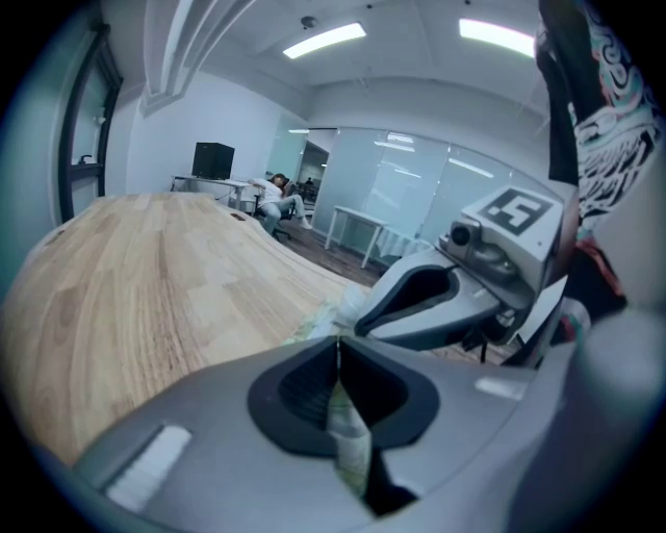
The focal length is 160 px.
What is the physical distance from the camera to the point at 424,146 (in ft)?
7.05

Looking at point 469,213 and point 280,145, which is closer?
point 469,213

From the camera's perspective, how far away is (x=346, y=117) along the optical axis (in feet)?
8.93

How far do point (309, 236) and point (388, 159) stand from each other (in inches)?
85.69

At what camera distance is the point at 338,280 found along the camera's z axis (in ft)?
1.19

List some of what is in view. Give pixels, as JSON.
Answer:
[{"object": "pack", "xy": [351, 436]}]

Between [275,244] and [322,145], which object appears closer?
[275,244]

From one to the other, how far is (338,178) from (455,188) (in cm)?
224.2

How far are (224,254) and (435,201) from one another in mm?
2898

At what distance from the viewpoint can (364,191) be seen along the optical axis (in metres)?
2.88

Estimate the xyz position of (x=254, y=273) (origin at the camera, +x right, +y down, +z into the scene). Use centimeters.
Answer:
(-15.9, 2.5, 28.5)

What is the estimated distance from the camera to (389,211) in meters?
2.71

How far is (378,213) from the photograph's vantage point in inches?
111.21

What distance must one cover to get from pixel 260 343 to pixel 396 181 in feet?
10.03

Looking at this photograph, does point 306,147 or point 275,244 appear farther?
point 306,147

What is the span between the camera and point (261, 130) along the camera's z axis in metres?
2.50

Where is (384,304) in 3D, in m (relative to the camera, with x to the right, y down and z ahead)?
(0.039, 0.035, 0.118)

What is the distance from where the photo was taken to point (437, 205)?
88.68 inches
